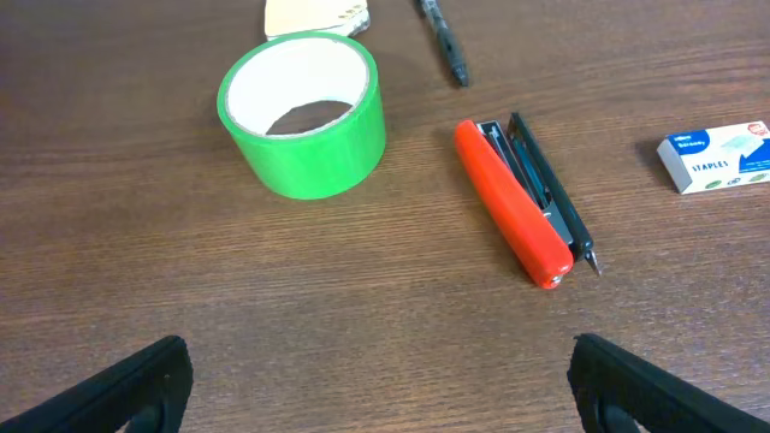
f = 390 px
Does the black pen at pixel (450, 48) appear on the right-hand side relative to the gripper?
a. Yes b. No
a.
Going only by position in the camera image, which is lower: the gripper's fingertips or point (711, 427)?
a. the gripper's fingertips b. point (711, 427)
b.
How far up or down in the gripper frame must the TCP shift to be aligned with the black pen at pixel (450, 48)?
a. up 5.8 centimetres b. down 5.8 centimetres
a.
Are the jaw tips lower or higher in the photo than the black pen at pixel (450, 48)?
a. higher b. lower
b.
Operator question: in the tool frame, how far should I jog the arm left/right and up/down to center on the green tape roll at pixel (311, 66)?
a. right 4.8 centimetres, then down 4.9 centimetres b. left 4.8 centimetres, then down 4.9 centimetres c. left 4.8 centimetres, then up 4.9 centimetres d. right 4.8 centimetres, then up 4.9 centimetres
c.
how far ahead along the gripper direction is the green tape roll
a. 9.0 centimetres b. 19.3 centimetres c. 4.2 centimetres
b.
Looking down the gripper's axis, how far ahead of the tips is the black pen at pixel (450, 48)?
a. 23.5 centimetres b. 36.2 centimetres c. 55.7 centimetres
a.
